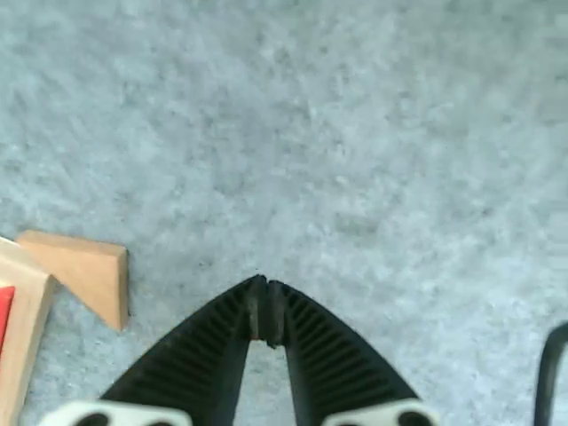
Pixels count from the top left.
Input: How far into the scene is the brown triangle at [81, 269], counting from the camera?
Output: roughly 13.5cm
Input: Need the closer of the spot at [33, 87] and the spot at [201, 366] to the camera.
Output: the spot at [201, 366]
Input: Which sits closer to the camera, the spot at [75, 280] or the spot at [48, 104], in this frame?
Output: the spot at [48, 104]
